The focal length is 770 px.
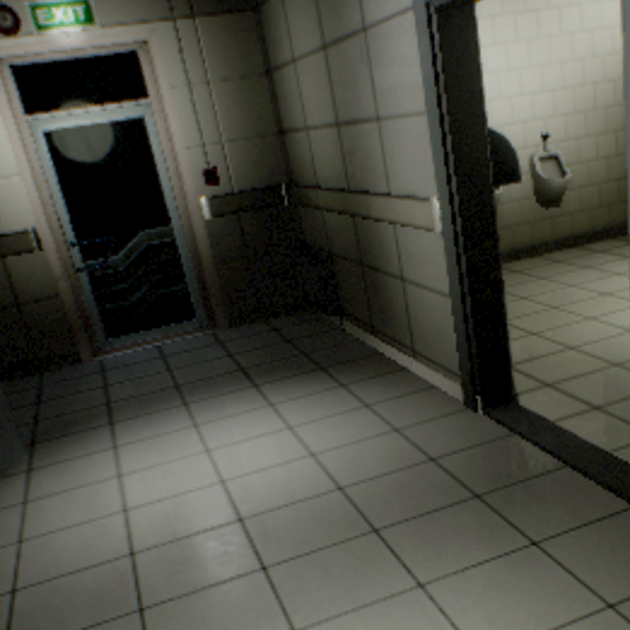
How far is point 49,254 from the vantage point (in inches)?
277

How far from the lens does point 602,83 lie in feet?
26.9

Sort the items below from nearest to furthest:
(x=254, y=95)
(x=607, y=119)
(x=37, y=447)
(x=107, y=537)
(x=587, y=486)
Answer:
(x=587, y=486)
(x=107, y=537)
(x=37, y=447)
(x=254, y=95)
(x=607, y=119)

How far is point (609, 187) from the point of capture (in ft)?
27.6

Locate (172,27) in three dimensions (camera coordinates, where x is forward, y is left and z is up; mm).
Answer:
(7052, 1103, 2290)

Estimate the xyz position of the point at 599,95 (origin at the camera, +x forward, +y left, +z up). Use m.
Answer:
(8.21, -3.02, 2.25)

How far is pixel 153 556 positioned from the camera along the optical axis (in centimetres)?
344

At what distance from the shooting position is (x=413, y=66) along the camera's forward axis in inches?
167

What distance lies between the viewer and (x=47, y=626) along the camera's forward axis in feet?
10.0

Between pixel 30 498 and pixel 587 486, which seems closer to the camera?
pixel 587 486

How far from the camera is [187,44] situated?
7099mm

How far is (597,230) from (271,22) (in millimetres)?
4099

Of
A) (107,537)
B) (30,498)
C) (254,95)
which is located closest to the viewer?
(107,537)

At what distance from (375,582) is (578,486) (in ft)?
3.49

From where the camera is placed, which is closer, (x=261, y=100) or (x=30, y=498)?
(x=30, y=498)

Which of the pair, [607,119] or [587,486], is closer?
[587,486]

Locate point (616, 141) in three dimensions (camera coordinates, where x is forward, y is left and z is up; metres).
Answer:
(8.35, -3.29, 1.83)

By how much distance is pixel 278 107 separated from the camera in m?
7.14

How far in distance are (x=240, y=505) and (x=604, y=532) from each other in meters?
1.76

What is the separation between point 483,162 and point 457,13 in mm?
689

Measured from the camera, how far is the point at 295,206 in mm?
7412

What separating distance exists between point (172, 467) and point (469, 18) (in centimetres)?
280

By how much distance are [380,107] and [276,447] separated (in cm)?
211
